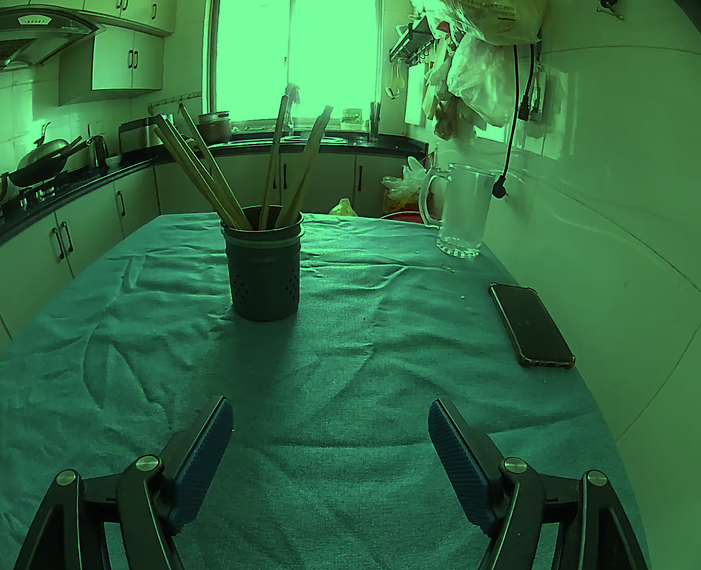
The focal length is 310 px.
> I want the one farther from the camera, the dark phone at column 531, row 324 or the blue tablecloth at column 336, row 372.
the dark phone
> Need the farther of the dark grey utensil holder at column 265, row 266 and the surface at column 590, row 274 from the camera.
the surface at column 590, row 274
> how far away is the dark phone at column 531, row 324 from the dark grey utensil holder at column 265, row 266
12.3 inches
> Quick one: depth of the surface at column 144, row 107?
63.6 inches
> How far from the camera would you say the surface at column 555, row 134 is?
18.1 inches
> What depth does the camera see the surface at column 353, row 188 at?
58.9 inches
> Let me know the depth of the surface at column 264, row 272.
11.2 inches
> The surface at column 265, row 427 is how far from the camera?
8.0 inches
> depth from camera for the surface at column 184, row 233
20.3 inches
